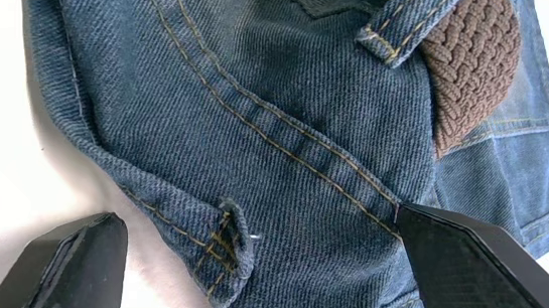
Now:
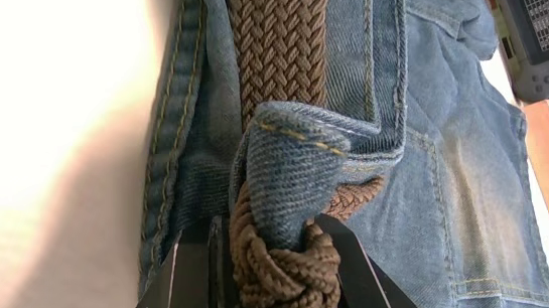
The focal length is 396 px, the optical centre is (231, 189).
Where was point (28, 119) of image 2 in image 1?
out of view
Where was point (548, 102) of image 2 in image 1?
out of view
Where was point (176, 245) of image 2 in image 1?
on the gripper
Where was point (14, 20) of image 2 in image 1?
out of view
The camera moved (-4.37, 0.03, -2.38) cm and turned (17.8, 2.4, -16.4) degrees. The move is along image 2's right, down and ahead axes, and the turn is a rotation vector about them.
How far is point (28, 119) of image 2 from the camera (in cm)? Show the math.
In image 1: out of view, so can't triangulate
Depth ≈ 9.3 cm
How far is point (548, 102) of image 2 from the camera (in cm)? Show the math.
In image 1: out of view, so can't triangulate
Depth ≈ 45.9 cm
